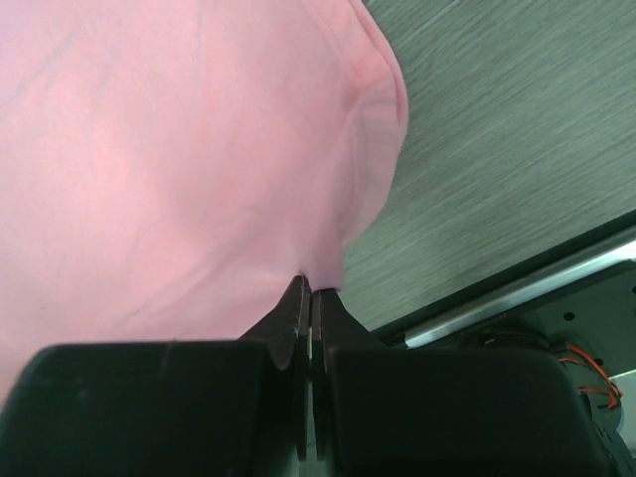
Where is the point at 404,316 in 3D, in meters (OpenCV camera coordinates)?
(0.063, 0.058, 0.289)

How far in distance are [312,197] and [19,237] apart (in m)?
0.279

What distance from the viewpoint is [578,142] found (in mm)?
217

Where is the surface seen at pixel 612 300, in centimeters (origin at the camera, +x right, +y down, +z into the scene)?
(18.2, 3.9, 23.9)

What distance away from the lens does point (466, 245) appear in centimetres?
25.6

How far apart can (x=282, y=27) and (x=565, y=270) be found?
0.755ft

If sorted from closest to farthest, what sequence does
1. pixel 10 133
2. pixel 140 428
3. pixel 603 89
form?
1. pixel 140 428
2. pixel 603 89
3. pixel 10 133

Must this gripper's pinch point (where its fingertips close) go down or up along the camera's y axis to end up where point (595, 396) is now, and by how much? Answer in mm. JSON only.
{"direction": "down", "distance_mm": 93}

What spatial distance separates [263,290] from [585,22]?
25.6cm

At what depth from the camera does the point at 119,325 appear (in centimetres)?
35.7

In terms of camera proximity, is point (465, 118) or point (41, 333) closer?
point (465, 118)

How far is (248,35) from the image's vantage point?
0.234m

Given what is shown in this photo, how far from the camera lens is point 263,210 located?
0.907 feet

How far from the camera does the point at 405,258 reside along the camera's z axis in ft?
0.886

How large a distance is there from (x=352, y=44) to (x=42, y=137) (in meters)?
0.248

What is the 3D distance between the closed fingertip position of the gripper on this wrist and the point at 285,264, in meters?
0.140

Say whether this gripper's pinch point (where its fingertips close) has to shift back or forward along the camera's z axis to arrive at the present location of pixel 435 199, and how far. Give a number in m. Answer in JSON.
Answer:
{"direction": "forward", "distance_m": 0.099}

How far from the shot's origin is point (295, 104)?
24.3cm

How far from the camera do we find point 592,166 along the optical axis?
22.0cm

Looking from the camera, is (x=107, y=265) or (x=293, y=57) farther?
(x=107, y=265)

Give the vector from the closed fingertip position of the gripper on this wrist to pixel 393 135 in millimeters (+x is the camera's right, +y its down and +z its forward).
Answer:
(48, -81, 88)

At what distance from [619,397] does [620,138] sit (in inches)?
7.02

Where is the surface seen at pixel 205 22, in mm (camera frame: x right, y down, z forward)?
(-70, -132, 236)

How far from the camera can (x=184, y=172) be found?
28.1 centimetres

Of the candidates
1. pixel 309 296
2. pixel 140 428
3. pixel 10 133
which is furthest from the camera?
pixel 10 133

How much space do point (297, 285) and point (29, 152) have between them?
0.978 ft

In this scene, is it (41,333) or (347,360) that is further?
(41,333)
